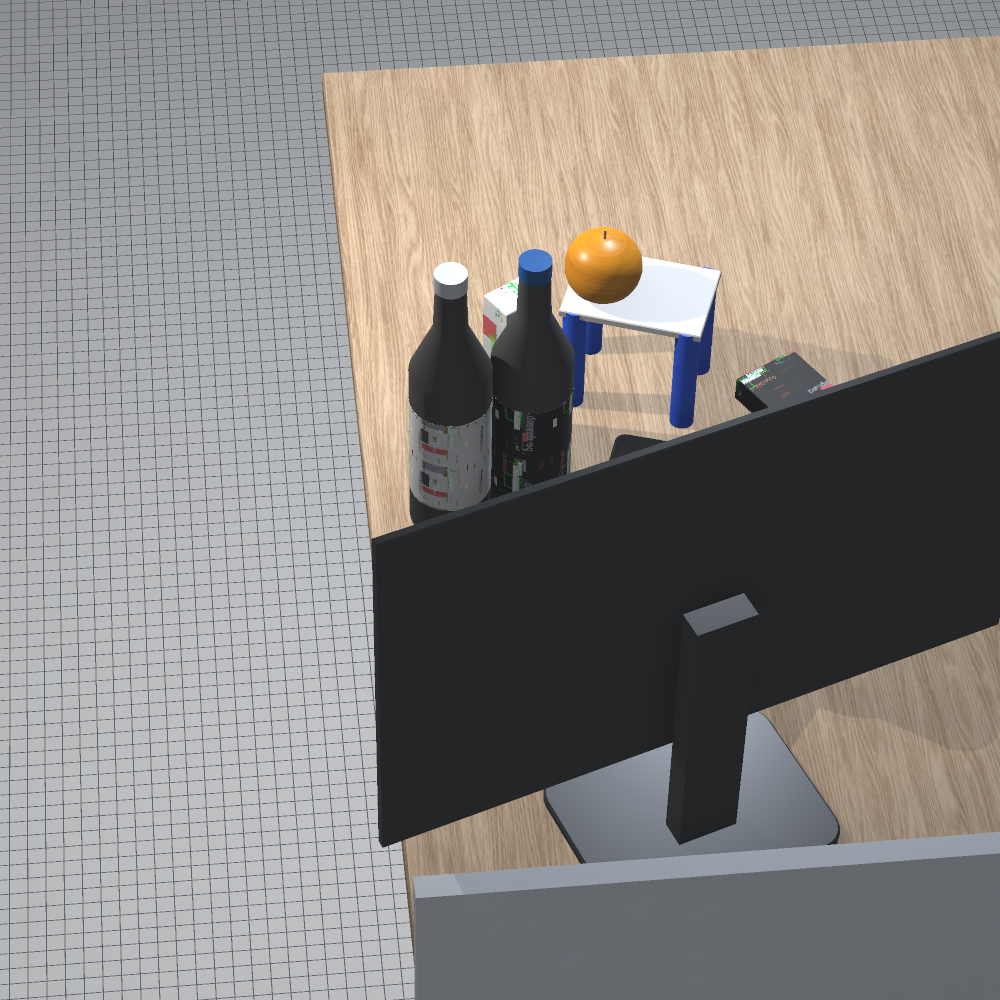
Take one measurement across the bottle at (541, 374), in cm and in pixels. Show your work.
Physical span: about 7.2 cm
Opposite edges: (493, 374), (573, 374)
Span in pixels = 573 - 493 = 80 px
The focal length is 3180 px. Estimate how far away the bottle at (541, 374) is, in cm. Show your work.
Distance = focal length * physical span / span in pixels = 3180 * 7.2 / 80 = 286.2 cm
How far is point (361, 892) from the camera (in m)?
3.51
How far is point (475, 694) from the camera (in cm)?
248.2
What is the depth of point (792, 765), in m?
2.77
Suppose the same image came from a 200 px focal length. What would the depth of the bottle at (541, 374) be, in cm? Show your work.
Distance = focal length * physical span / span in pixels = 200 * 7.2 / 80 = 18.0 cm
